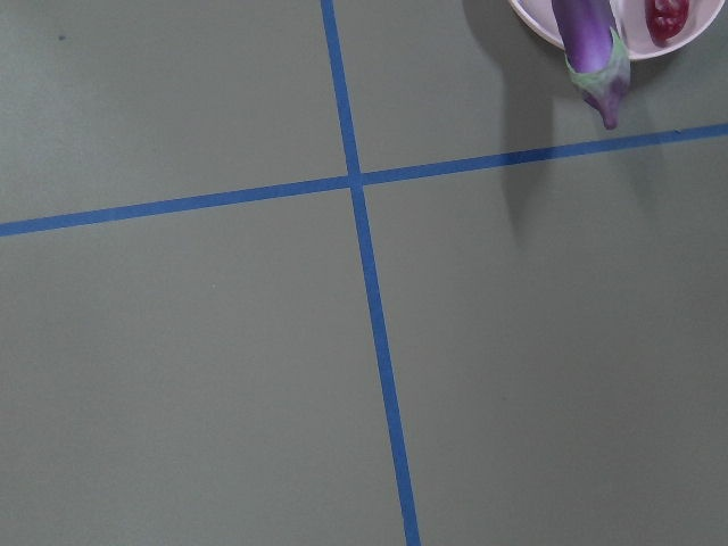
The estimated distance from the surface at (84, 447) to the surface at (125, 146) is 23.1 cm.
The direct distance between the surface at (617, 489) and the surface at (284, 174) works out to 34.9 cm.
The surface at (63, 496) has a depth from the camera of 38.0 cm.
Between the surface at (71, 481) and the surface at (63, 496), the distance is 1.2 cm.
